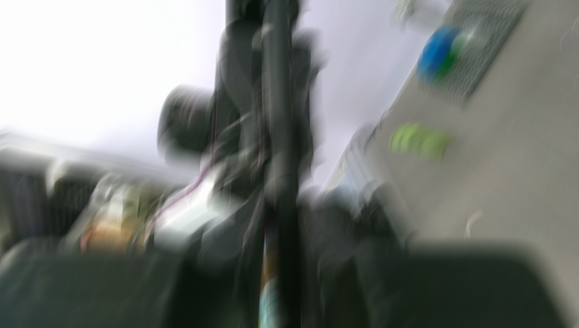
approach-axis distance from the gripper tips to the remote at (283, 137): 0.5 inches.
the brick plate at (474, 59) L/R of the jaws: Right.
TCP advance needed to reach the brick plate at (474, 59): 11.8 inches.
